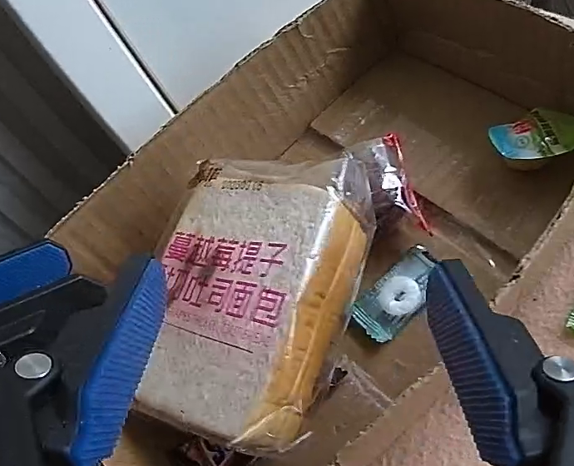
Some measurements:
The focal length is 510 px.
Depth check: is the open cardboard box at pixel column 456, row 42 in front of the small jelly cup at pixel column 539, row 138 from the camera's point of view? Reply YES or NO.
NO
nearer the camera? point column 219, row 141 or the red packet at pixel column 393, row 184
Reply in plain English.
The red packet at pixel column 393, row 184, by the look of it.
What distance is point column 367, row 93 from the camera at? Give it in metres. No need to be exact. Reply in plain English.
I'd estimate 0.29 metres.
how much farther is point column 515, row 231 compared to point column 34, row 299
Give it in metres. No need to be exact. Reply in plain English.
By about 0.08 metres.
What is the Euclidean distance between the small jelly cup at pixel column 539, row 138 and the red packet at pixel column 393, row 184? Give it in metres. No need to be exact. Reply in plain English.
Roughly 0.07 metres.
